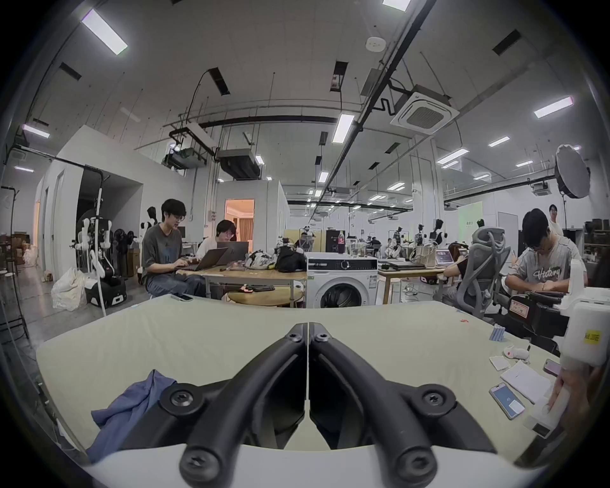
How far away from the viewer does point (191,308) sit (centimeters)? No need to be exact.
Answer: Estimated at 89 cm.
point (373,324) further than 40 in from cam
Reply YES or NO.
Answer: NO
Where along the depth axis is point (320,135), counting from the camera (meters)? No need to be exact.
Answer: Approximately 6.22 m.
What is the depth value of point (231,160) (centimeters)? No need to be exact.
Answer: Approximately 467 cm.
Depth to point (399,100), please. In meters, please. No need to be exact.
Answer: I'd estimate 2.29 m.
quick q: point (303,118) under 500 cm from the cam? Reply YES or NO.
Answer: YES
